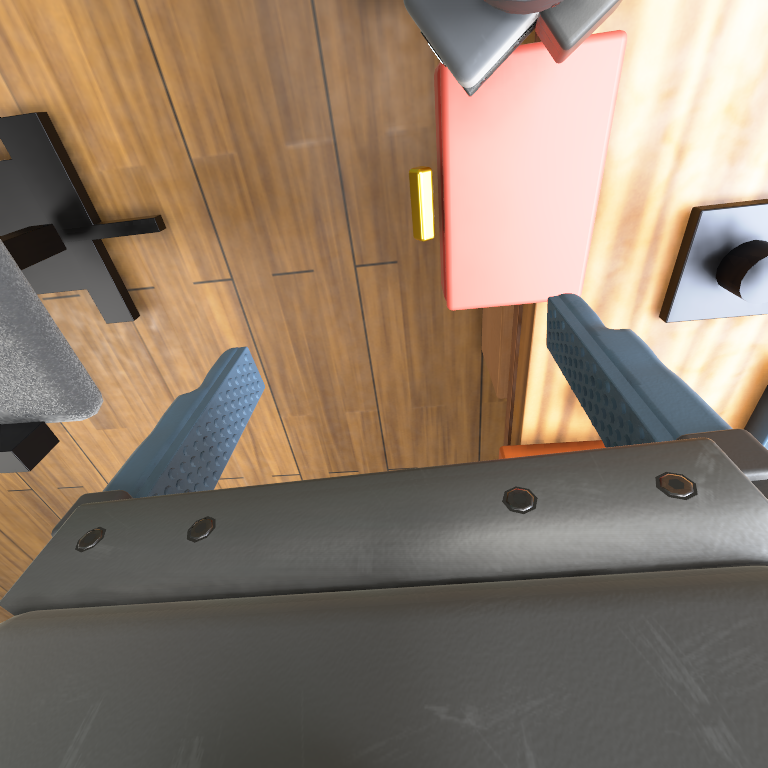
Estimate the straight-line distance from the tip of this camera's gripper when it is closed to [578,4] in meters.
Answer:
0.166

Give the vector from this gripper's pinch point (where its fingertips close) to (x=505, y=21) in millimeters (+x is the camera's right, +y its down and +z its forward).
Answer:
(48, -141, 19)

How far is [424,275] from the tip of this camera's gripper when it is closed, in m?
1.127

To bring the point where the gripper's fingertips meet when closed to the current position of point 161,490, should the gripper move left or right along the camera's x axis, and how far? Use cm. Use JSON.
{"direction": "left", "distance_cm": 5.9}

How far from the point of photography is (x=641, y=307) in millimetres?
455

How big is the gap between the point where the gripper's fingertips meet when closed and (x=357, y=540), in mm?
102

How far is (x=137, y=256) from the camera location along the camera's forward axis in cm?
122.1

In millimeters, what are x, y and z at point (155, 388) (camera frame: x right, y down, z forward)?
(-865, 17, 1516)

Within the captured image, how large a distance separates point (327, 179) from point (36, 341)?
2.503ft

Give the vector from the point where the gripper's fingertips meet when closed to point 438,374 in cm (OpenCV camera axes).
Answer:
(19.2, -2.0, 128.5)

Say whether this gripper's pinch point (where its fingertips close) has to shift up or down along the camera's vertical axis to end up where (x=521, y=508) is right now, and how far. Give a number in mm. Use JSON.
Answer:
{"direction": "down", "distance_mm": 32}

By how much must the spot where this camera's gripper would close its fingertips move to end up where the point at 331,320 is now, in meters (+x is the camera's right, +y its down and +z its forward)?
(-0.178, -0.196, 1.174)

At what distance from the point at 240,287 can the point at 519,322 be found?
1.002 m

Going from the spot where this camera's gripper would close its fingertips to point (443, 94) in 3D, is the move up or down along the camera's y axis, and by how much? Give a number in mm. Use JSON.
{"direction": "up", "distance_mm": 202}

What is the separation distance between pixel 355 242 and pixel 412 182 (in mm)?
875

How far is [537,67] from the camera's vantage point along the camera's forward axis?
0.286m

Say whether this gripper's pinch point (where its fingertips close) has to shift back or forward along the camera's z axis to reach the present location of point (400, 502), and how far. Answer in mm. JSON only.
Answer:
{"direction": "back", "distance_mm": 90}

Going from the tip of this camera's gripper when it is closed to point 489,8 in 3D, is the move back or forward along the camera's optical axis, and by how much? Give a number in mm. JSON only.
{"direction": "forward", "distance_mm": 19}

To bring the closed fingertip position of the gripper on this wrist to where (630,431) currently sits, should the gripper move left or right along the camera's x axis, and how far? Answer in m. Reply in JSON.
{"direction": "right", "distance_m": 0.050}

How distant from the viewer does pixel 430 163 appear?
1.051 metres
